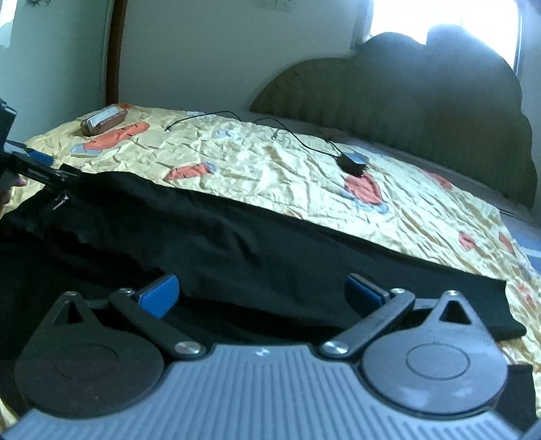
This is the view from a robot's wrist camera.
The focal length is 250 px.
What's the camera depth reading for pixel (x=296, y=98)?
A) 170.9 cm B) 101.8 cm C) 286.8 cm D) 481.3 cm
B) 101.8 cm
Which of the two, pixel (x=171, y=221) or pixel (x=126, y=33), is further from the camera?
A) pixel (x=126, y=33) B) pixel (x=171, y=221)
A) pixel (x=126, y=33)
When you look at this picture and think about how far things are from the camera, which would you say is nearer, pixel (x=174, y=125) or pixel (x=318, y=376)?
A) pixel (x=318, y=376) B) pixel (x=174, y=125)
A) pixel (x=318, y=376)
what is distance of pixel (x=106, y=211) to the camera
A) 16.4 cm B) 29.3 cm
B) 29.3 cm
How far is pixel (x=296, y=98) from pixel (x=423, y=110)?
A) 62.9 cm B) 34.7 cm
A) 62.9 cm
